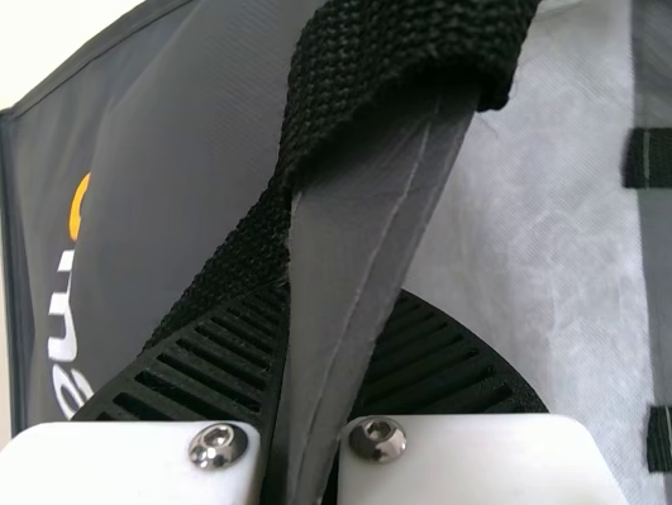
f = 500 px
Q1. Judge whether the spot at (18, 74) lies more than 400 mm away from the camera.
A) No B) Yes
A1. B

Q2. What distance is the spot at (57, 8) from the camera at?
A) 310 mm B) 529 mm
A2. B

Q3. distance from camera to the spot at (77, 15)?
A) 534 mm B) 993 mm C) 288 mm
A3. A

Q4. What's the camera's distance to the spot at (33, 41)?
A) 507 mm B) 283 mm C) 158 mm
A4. A

